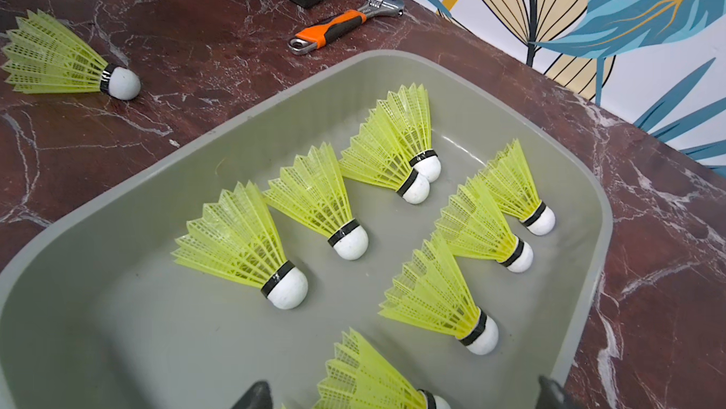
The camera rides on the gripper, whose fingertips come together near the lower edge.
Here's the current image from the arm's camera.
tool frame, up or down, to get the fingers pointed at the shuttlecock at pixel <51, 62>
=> Up.
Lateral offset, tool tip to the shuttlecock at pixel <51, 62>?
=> Left 29.6 centimeters.
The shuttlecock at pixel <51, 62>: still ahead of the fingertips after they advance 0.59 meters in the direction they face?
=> No.
